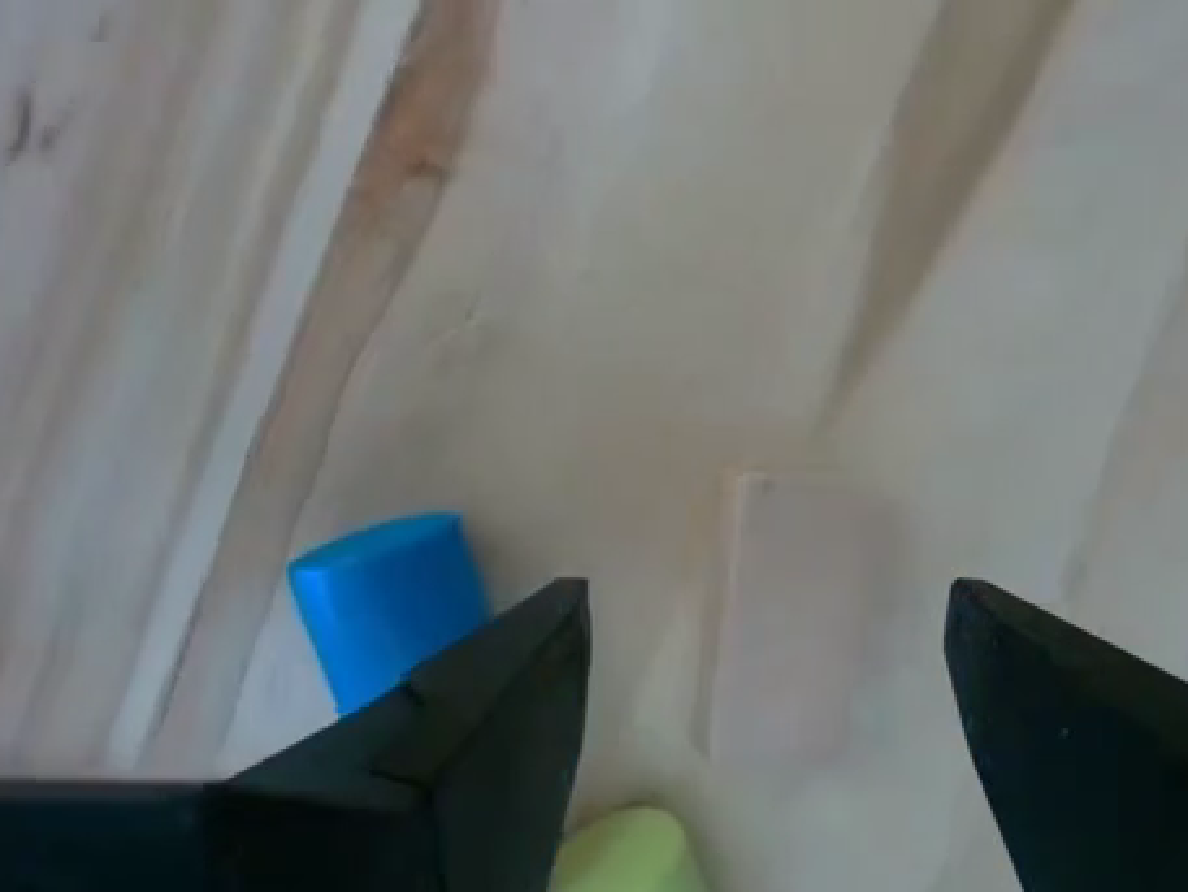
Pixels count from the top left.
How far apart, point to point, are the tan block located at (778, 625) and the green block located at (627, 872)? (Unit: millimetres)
61 millimetres.
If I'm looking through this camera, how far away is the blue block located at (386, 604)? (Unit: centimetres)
14.7 centimetres.
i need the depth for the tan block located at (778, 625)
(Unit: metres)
0.194 metres.
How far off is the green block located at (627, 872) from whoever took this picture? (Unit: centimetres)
17.3 centimetres.
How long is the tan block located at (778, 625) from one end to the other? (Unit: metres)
0.072 metres.
